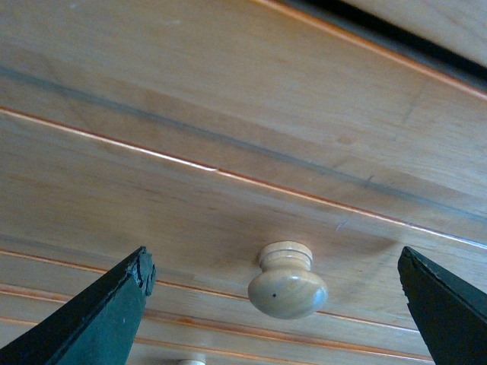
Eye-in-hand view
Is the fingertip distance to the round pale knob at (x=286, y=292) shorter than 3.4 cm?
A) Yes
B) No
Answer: A
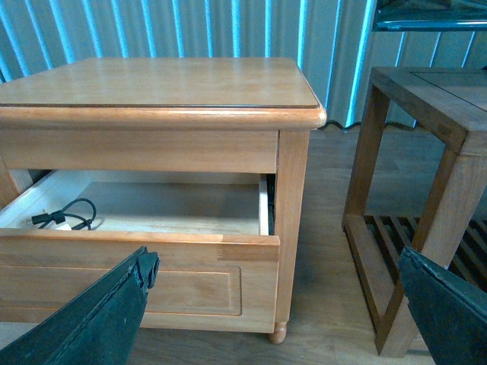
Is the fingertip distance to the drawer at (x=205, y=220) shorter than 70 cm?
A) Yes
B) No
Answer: A
